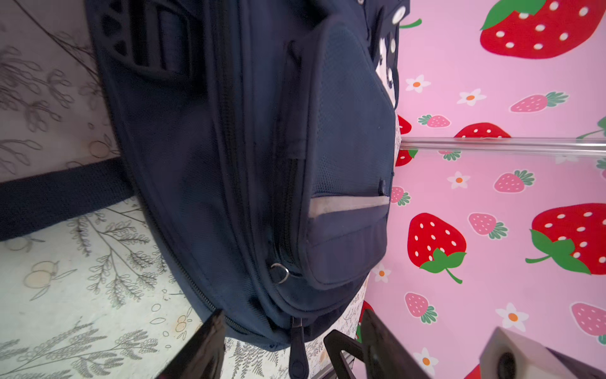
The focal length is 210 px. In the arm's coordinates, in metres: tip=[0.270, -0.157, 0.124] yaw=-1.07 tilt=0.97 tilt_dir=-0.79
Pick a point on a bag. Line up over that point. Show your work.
Bag: pixel (251, 104)
Going straight down, the gripper lands at: (166, 248)
Error right in the image ~ 0.025 m
Error up in the image ~ 0.092 m
Image right, in the arm's axes = (cos(yaw), sin(yaw)) = (cos(-1.07), sin(-1.07)) = (0.480, -0.877)
Image up, in the arm's axes = (-sin(yaw), cos(yaw)) = (0.877, 0.480)
Move = error right * image right + error up * image up = 0.025 * (0.480, -0.877) + 0.092 * (0.877, 0.480) = (0.093, 0.022) m
Goal = tip + move = (0.270, -0.157) + (0.093, 0.022) = (0.363, -0.135) m
Length of the move = sqrt(0.093**2 + 0.022**2) = 0.096 m
Already lined up (within 0.02 m)? 0.096 >= 0.02, so no
